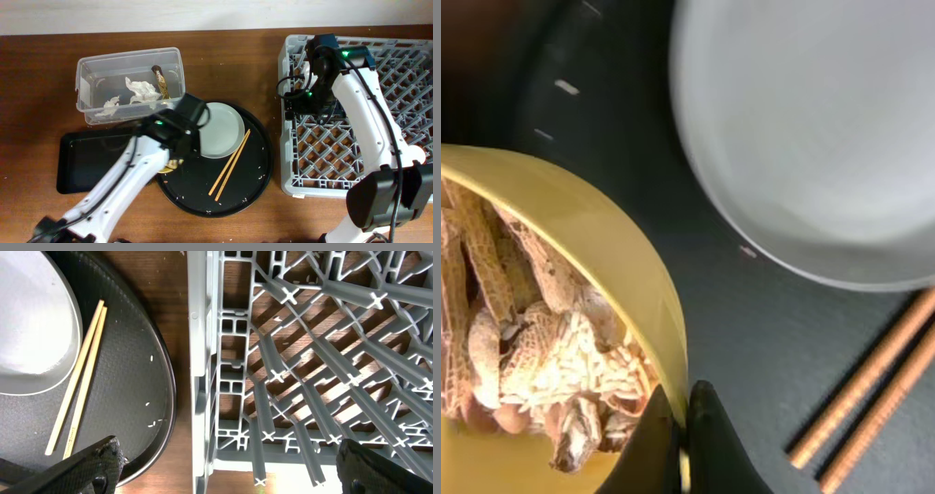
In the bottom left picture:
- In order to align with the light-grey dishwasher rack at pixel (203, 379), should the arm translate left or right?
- Left, that's it.
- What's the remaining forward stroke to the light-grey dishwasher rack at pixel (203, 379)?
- Roughly 79 mm.
